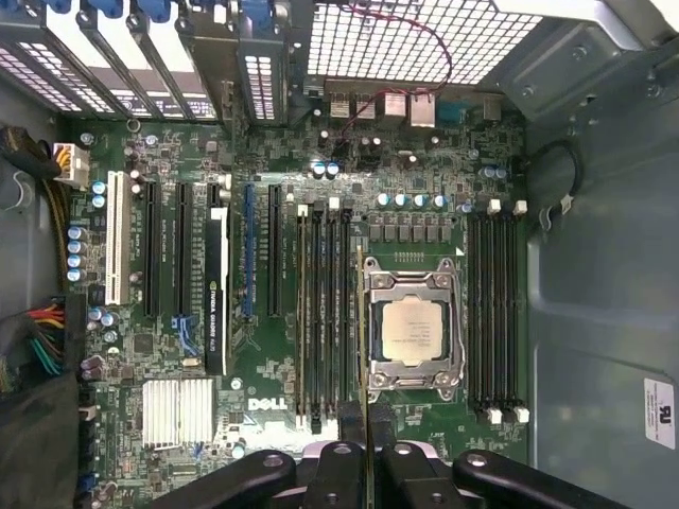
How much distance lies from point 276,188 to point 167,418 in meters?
0.17

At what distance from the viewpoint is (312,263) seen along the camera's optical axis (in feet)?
0.96

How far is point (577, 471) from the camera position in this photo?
262 mm

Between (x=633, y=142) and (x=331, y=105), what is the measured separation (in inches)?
7.06

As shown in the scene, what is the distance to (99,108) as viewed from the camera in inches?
10.39

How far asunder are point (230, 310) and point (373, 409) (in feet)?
0.33

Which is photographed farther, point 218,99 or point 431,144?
point 431,144

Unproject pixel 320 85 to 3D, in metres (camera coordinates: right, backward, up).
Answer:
(-0.012, -0.271, 0.113)

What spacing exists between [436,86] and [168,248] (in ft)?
0.69

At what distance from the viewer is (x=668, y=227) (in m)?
0.20

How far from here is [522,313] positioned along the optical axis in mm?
312

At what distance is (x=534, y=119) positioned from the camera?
264 mm

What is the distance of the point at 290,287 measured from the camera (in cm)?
29.2

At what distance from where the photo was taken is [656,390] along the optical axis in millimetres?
204

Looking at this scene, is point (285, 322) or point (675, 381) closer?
point (675, 381)

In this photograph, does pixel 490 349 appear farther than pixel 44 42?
Yes

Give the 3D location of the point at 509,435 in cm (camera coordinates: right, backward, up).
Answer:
(12.6, -30.8, -13.0)
